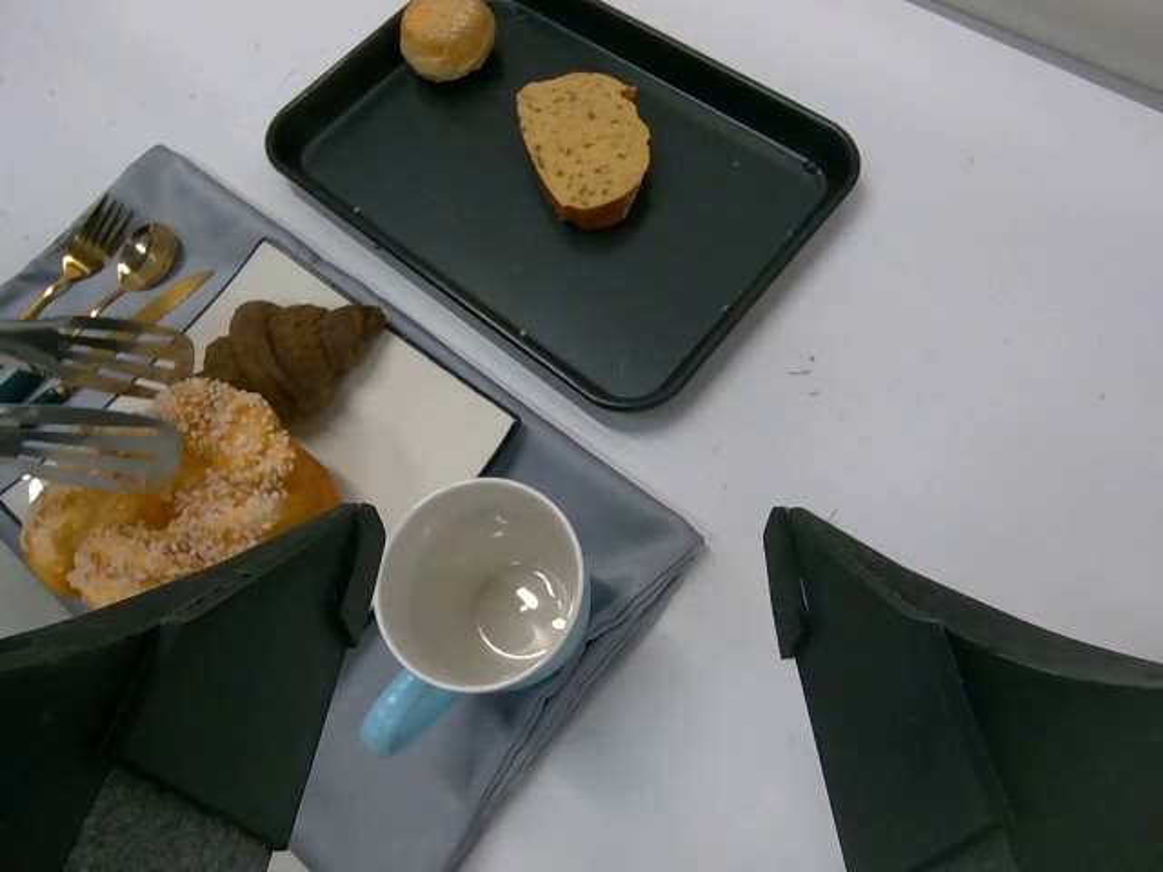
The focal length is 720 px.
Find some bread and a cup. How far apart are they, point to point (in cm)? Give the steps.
Bread: pixel (584, 131), depth ≈ 45.2 cm
Cup: pixel (482, 589), depth ≈ 35.1 cm
Gap in the image plane ≈ 27.2 cm
Depth gap = 45.2 - 35.1 = 10.1 cm
Distance = √(gap in the image plane² + depth gap²) = √(27.2² + 10.1²) = 29.0 cm
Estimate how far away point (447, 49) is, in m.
0.482
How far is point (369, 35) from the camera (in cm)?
50.2
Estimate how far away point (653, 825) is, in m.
0.329
